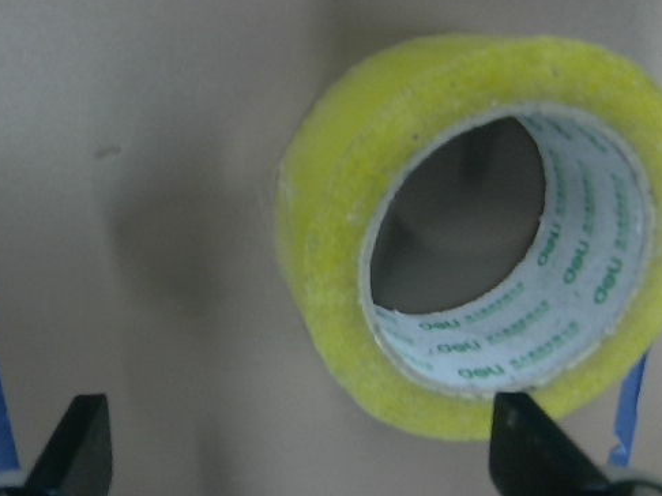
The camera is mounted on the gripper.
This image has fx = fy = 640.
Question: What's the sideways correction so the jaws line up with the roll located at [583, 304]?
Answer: right: 8.7 centimetres

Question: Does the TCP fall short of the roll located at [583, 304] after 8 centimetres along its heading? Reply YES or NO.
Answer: NO

